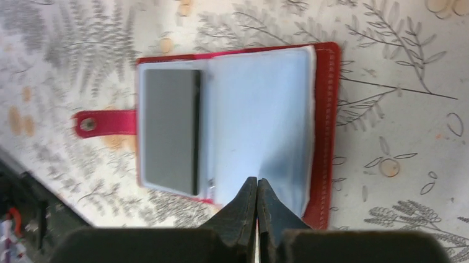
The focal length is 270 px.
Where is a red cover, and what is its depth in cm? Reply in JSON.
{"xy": [106, 117], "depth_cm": 21.0}
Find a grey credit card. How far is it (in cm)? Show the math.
Pixel: (171, 100)
Edges: (170, 188), (172, 69)
Span in the image = sqrt((172 - 170)**2 + (188 - 69)**2) = 119 px
Real span ~ 8.4 cm
Depth = focal length * real span / span in the image = 270 * 8.4 / 119 = 19.1 cm
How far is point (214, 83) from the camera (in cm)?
16.8
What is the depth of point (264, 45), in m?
0.16
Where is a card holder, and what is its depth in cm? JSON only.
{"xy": [290, 148], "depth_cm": 14.6}
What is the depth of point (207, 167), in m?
0.18
